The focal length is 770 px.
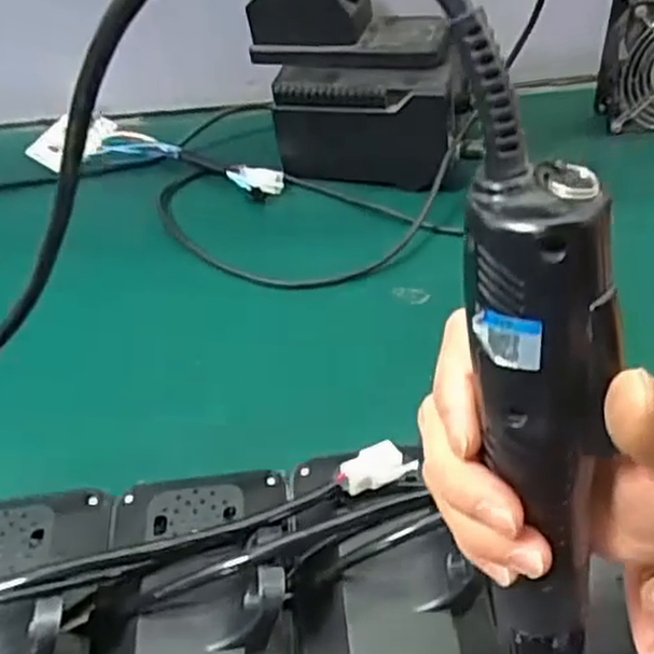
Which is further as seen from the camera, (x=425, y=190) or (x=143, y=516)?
(x=425, y=190)

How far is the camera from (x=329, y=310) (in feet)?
1.80

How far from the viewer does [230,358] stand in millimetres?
549

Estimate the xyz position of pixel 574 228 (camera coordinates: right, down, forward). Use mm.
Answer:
(61, -24, 182)

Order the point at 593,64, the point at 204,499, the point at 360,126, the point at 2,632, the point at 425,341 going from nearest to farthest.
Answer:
the point at 2,632 < the point at 204,499 < the point at 425,341 < the point at 360,126 < the point at 593,64

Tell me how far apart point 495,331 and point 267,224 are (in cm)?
42.7

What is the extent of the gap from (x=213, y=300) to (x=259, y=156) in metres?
0.20

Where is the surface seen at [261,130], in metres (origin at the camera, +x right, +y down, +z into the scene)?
(-0.055, -0.176, 0.695)

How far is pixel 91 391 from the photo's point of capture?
550mm

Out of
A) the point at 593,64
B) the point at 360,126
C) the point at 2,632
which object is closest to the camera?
the point at 2,632

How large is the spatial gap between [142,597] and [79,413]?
211 mm

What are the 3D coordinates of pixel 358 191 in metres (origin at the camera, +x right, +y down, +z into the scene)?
(0.028, -0.112, 0.632)

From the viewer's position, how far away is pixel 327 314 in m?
0.55

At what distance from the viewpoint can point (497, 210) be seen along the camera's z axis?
0.19m

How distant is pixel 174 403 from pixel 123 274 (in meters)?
0.10

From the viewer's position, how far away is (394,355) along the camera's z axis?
0.54 metres

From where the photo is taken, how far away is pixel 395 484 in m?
0.40

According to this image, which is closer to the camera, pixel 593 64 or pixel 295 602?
pixel 295 602

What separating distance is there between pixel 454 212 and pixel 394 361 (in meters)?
0.16

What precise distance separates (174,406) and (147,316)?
6.6cm

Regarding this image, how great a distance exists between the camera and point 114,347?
1.807 ft

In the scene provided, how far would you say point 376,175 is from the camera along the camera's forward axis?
0.63 metres

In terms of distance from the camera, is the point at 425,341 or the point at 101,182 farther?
the point at 101,182
